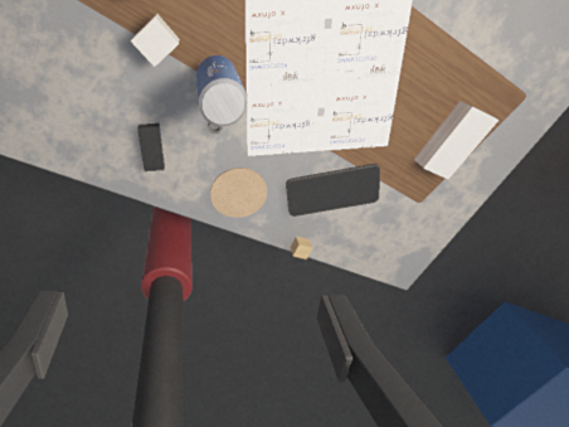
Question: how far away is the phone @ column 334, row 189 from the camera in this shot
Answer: roughly 0.65 m

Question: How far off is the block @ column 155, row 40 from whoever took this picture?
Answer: roughly 0.44 m

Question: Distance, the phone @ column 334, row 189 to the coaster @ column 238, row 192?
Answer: roughly 0.15 m

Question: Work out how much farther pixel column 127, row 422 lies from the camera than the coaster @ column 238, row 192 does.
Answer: roughly 1.56 m

